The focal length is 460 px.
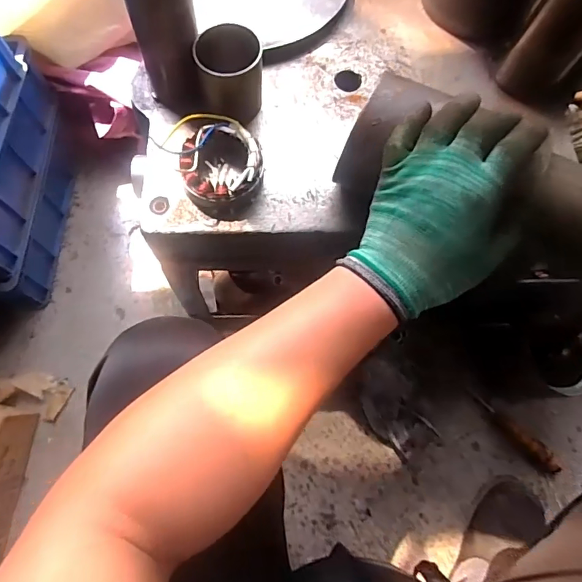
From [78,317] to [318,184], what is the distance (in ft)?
1.92

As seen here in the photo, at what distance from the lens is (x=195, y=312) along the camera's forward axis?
786mm

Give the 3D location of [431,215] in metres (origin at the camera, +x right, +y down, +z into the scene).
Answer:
(0.101, -0.058, 0.351)

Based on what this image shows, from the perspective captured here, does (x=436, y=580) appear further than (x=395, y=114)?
Yes

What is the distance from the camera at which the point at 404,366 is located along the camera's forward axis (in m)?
0.85

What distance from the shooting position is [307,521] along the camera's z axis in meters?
0.82

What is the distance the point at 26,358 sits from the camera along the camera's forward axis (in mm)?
818

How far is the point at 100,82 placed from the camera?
2.465 ft

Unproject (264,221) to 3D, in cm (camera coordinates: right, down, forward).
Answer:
(-2.9, -7.4, 46.9)

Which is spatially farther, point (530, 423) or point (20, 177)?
point (530, 423)

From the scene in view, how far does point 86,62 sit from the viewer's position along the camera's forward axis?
2.517 feet

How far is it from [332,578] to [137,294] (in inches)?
23.31

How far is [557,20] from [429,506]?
0.71 meters

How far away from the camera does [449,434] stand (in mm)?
864

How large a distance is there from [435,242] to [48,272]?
2.507 feet

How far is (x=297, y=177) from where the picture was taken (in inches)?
19.20

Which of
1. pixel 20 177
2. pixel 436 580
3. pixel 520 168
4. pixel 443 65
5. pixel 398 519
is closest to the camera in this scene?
pixel 520 168

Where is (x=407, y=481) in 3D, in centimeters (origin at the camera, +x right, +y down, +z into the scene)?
(18.1, 29.9, 84.7)

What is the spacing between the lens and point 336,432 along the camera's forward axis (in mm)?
852

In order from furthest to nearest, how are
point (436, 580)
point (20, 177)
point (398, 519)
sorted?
point (398, 519)
point (20, 177)
point (436, 580)

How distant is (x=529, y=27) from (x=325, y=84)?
21.1cm

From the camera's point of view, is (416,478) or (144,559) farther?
(416,478)

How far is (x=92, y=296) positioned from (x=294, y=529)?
0.53m
